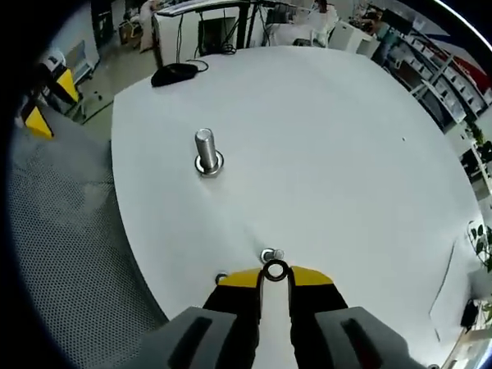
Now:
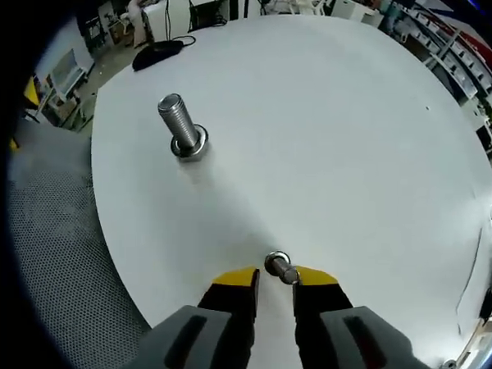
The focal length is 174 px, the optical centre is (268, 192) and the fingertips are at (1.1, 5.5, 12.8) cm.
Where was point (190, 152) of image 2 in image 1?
[209, 171]
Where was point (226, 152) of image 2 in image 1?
[236, 170]
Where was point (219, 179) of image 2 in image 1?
[229, 193]
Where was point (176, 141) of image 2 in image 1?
[199, 160]
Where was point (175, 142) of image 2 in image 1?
[197, 160]
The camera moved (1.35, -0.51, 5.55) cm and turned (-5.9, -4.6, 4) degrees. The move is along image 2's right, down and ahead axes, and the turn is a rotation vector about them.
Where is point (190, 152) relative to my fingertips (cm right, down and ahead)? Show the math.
Same point in image 1: (209, 171)
Lens distortion: too large to triangulate
Depth by eye ≈ 13.5 cm
Right of the camera ≈ -6.6 cm
Down from the camera ≈ -3.4 cm
From the fingertips = (right, down, depth) - fingertips = (-6.6, -3.4, 13.5) - (1.1, 5.5, 12.8) = (-7.7, -8.9, 0.7) cm
Between the fingers? no
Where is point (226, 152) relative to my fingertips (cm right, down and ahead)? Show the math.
Same point in image 1: (236, 170)
Lens distortion: too large to triangulate
Depth by eye ≈ 15.5 cm
Right of the camera ≈ -3.9 cm
Down from the camera ≈ -3.7 cm
From the fingertips = (right, down, depth) - fingertips = (-3.9, -3.7, 15.5) - (1.1, 5.5, 12.8) = (-5.0, -9.2, 2.7) cm
Between the fingers? no
